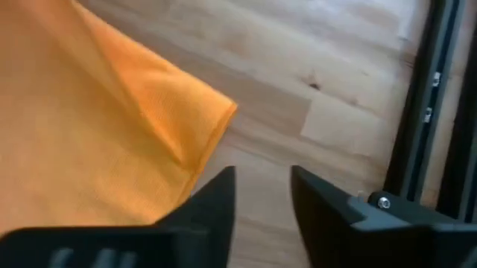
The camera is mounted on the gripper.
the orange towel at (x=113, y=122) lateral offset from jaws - Left: 11 centimetres
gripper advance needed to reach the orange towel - 9 centimetres
